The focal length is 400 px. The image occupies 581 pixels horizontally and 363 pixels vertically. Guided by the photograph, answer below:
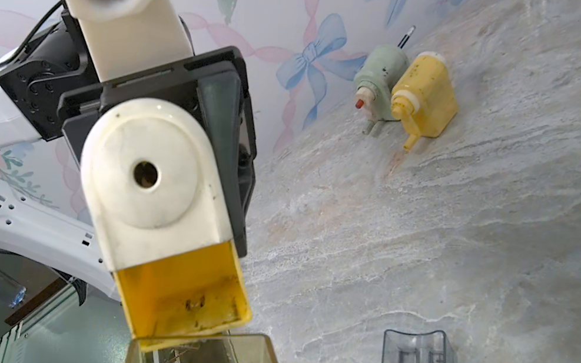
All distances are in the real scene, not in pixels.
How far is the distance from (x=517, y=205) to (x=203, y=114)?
0.397m

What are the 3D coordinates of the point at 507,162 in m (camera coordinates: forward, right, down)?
(0.506, 0.237, -0.016)

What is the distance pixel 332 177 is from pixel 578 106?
0.284 meters

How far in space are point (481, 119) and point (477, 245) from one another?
0.601ft

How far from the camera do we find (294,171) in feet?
2.263

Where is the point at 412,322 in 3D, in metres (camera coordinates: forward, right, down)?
(0.426, 0.121, 0.138)

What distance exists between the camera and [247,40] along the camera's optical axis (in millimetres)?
715

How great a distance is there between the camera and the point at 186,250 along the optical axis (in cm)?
12.9

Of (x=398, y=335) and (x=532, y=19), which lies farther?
(x=532, y=19)

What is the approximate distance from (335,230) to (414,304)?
0.150 m

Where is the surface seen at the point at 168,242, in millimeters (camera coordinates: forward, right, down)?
(127, -42, 19)

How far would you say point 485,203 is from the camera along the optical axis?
1.586ft

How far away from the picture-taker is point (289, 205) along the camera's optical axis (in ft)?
2.097

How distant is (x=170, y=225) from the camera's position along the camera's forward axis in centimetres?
12.6

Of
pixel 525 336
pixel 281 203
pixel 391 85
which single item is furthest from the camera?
pixel 281 203

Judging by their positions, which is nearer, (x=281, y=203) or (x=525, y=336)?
(x=525, y=336)

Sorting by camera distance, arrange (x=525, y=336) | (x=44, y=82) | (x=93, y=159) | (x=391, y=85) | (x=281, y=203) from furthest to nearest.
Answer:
(x=281, y=203), (x=391, y=85), (x=525, y=336), (x=44, y=82), (x=93, y=159)

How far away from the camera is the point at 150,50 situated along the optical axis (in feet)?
0.640

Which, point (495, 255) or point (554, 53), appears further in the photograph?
point (554, 53)

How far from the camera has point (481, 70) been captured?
632mm

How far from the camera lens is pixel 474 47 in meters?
0.673

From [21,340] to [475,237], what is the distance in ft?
2.900

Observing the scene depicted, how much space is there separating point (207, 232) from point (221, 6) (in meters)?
0.618
